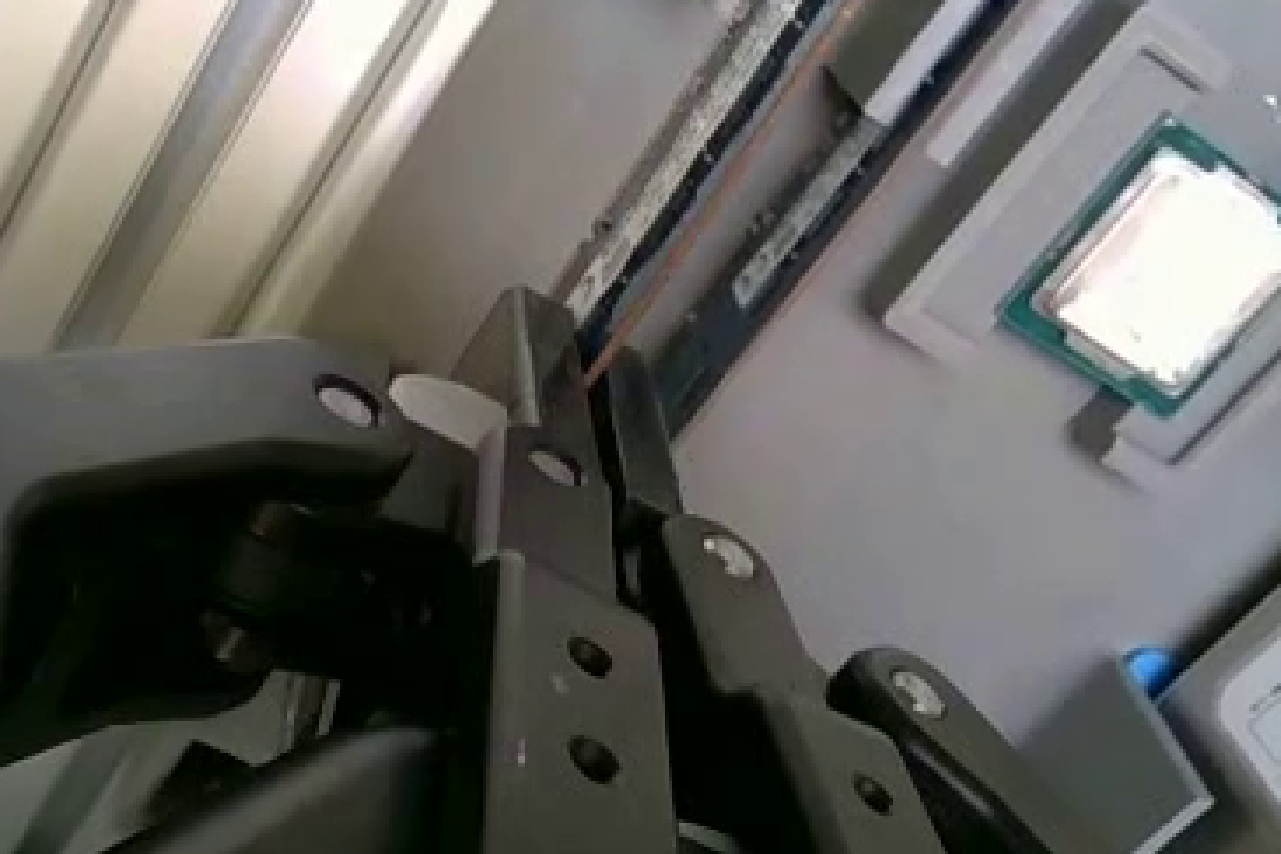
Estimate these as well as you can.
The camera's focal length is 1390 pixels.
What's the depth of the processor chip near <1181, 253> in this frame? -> around 20.5 centimetres
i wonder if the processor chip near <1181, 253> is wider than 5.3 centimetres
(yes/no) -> no
